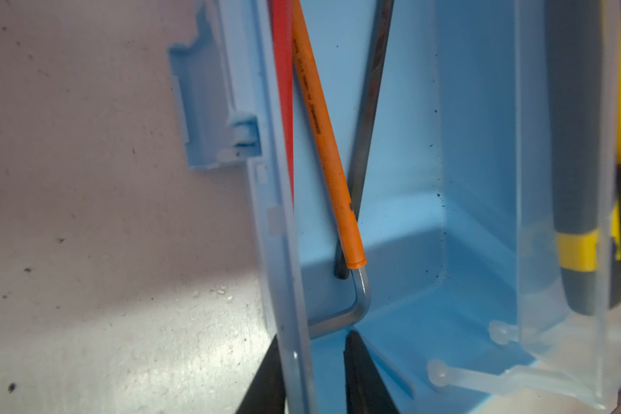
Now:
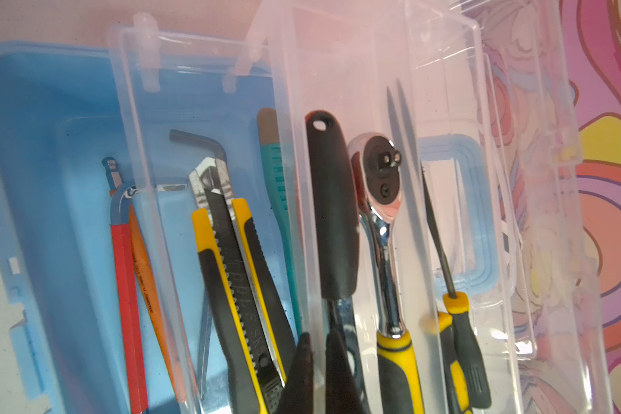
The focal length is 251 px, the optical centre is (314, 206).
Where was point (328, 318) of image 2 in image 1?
moved
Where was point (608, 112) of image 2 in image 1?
out of view
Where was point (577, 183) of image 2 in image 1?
out of view
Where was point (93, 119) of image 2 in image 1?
out of view
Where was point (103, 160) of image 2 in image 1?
out of view
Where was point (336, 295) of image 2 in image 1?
moved
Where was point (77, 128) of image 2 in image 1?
out of view
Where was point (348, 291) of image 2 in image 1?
moved
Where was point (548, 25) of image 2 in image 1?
out of view
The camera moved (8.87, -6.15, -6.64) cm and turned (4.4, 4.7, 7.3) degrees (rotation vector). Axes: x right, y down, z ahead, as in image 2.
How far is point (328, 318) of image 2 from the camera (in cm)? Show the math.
Same point in image 1: it moved, so can't triangulate
Estimated depth ≈ 10.0 cm
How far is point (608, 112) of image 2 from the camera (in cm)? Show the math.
Same point in image 1: out of view, so can't triangulate
Estimated depth ≈ 35.6 cm
